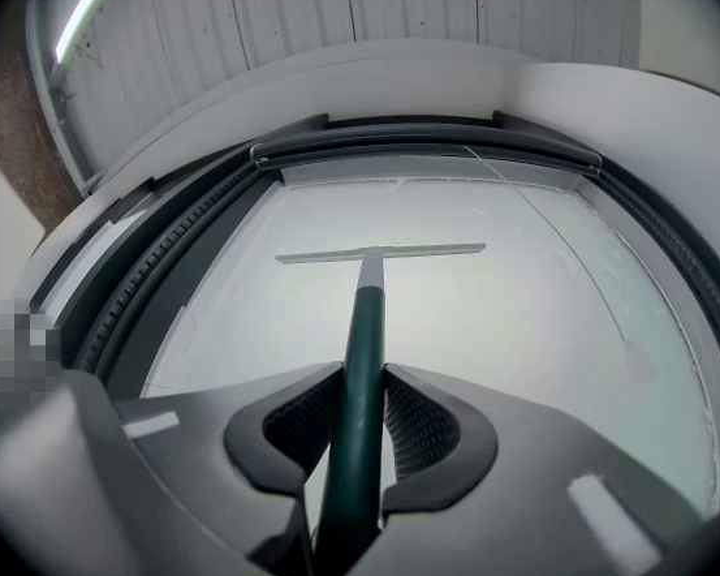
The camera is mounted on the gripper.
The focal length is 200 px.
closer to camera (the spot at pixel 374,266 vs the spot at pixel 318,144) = spot at pixel 374,266
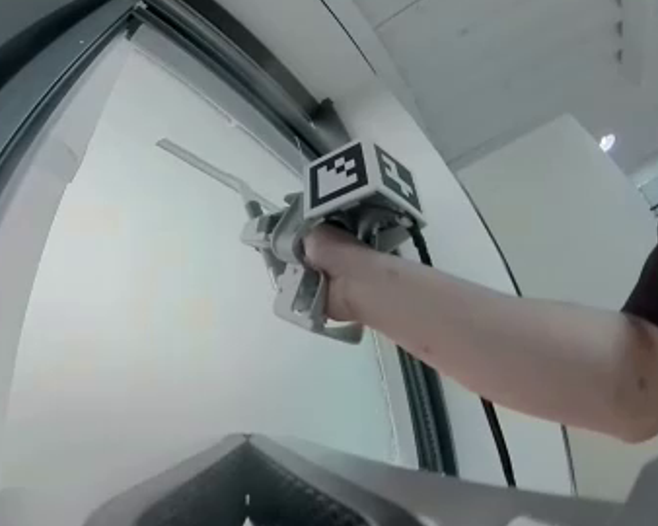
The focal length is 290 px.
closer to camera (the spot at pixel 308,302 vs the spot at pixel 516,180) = spot at pixel 308,302
